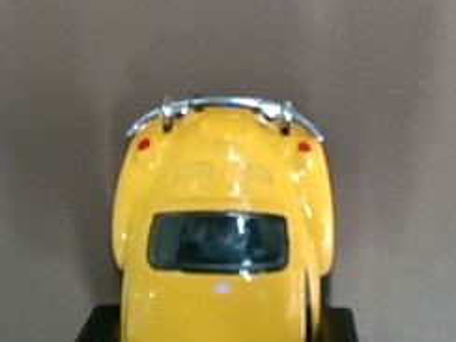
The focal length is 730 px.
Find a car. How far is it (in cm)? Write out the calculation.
Pixel: (221, 215)
Opposite edges: (122, 313), (320, 313)
Apparent size = 320 − 122 = 198 px
Physical size ≈ 3.8 cm
Depth = focal length × physical size ÷ apparent size = 730 × 3.8 ÷ 198 = 14.0 cm
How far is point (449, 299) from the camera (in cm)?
17.1
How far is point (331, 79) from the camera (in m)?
0.16
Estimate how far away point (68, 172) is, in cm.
16.4
